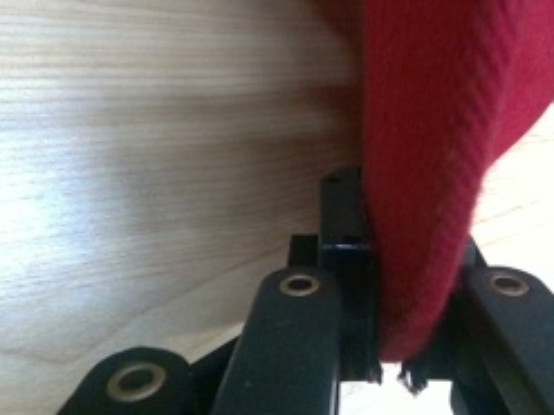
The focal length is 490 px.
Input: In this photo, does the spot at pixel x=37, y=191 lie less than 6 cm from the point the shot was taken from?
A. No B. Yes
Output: A.
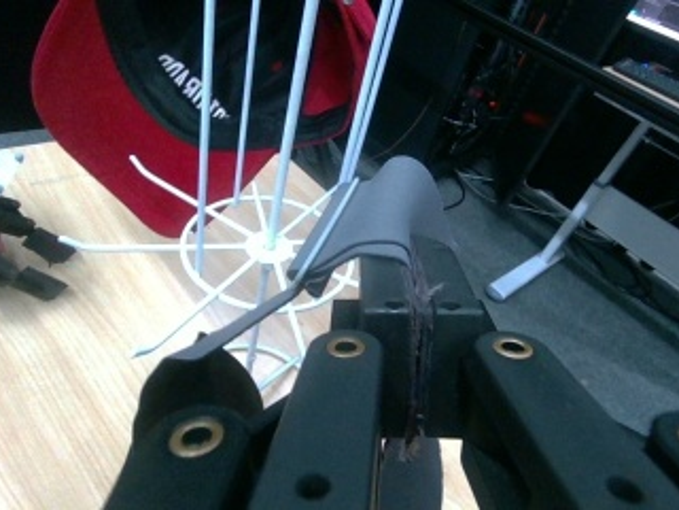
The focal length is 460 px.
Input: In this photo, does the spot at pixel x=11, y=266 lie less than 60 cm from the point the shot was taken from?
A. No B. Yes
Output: B.
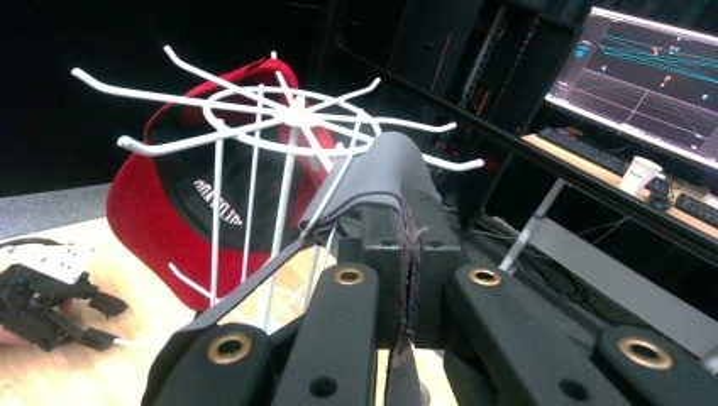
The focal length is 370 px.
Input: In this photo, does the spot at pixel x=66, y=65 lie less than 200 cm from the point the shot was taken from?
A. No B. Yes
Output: B.
